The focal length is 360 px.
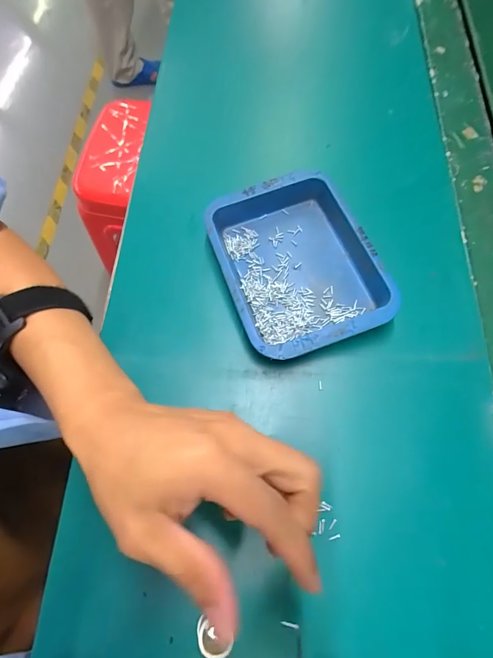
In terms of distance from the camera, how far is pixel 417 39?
0.408 metres

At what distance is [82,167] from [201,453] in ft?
2.357

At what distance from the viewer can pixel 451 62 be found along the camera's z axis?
39.4 cm

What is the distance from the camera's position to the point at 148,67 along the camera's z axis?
4.244 ft

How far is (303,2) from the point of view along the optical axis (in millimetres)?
512

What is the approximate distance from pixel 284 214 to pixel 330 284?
0.278ft

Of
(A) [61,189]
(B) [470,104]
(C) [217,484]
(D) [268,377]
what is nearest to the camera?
(C) [217,484]

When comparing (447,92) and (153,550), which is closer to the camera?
(153,550)

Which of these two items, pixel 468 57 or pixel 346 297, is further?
pixel 468 57

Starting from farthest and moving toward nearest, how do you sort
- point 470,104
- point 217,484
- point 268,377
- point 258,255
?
1. point 470,104
2. point 258,255
3. point 268,377
4. point 217,484

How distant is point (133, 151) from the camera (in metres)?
0.718

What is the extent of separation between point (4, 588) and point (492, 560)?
0.349 m

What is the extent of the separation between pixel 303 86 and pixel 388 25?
0.835 ft

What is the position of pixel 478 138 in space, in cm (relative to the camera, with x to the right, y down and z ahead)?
(23.0, -18.8, 35.6)

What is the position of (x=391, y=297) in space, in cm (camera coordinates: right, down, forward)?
(10.9, -2.4, 26.8)

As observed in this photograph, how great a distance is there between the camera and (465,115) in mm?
366

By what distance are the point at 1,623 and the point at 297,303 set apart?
33.0cm

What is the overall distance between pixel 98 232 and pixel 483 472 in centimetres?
77.0

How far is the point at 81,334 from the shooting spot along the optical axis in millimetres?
239

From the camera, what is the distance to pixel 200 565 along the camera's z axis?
0.154m

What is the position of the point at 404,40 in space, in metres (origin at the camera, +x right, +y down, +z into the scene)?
(0.180, -0.329, 0.410)

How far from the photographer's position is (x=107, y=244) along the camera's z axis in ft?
2.597

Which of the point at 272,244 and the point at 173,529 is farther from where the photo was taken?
the point at 272,244
